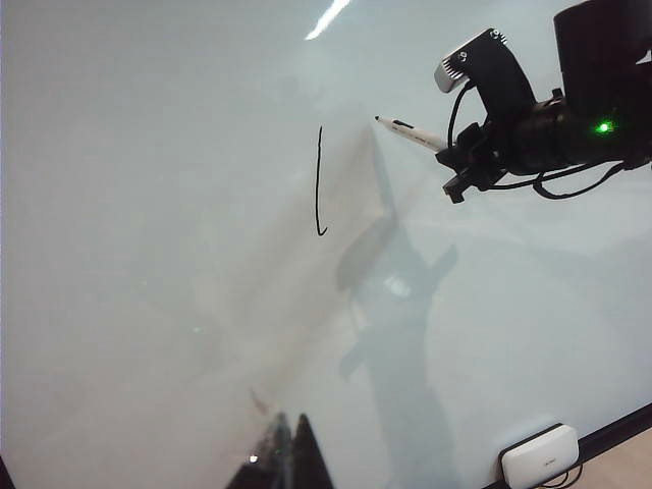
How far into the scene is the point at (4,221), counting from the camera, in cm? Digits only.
47

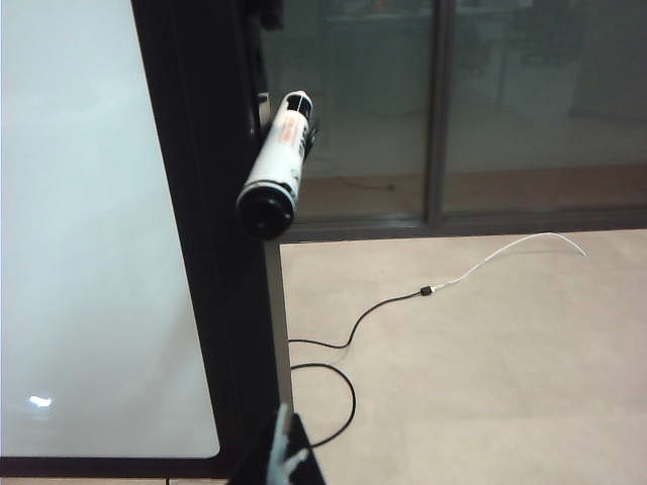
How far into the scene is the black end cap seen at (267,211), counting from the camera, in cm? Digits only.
12

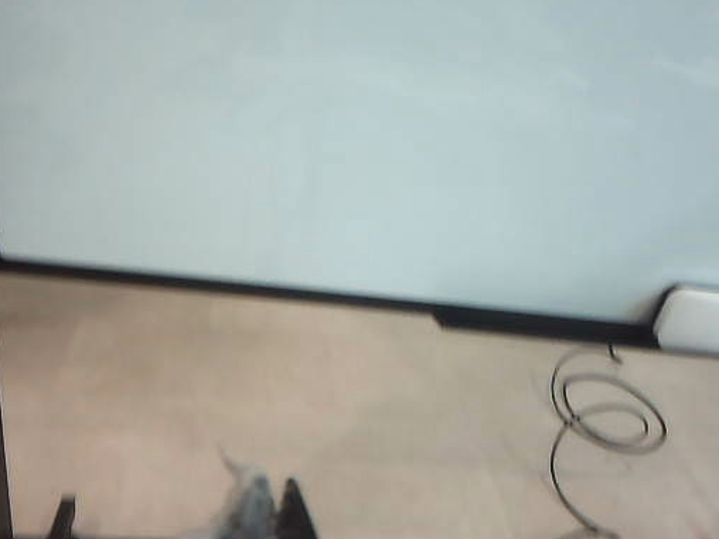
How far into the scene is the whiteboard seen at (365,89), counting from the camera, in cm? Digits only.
49

